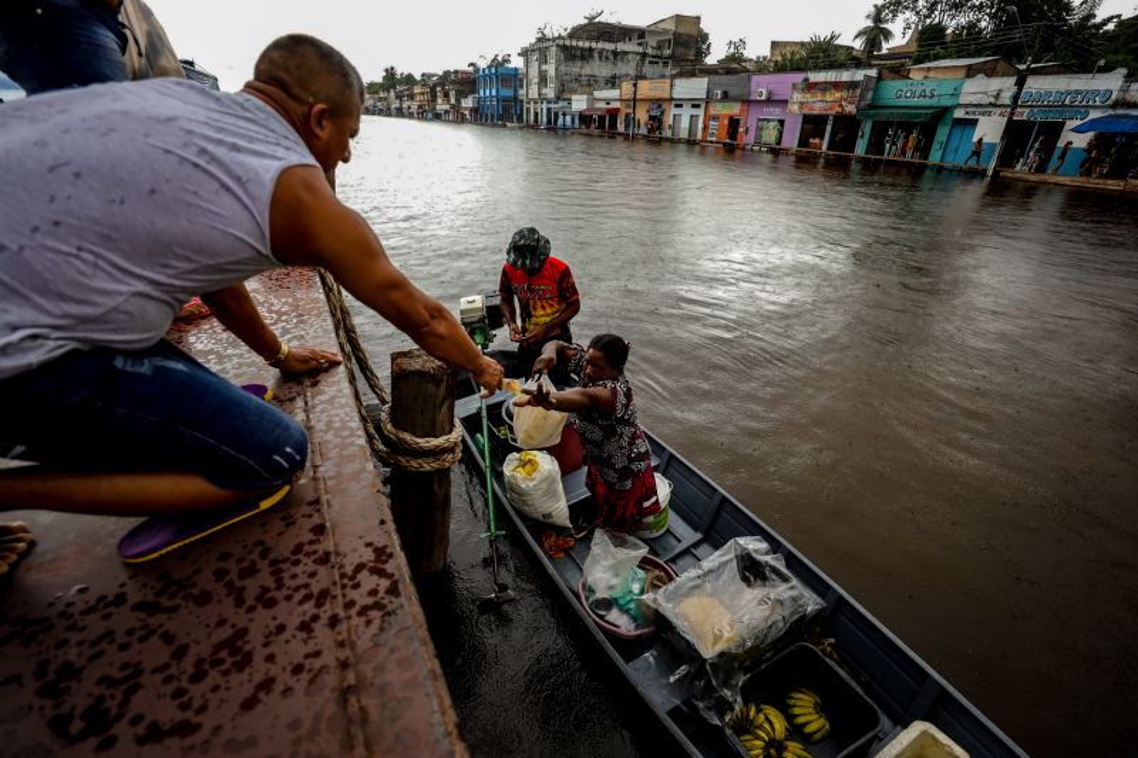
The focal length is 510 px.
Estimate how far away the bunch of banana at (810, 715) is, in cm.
289.6
